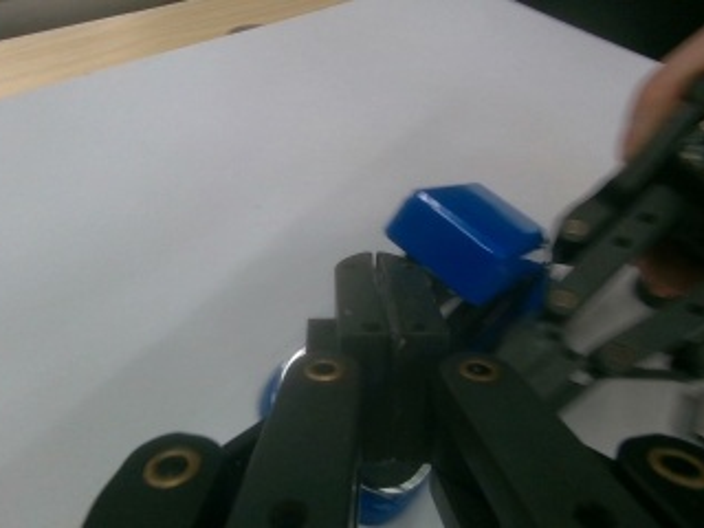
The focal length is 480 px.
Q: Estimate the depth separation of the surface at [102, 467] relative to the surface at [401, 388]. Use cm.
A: 7 centimeters
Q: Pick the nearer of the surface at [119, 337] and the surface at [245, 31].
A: the surface at [119, 337]
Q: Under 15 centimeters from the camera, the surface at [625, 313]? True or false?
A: false
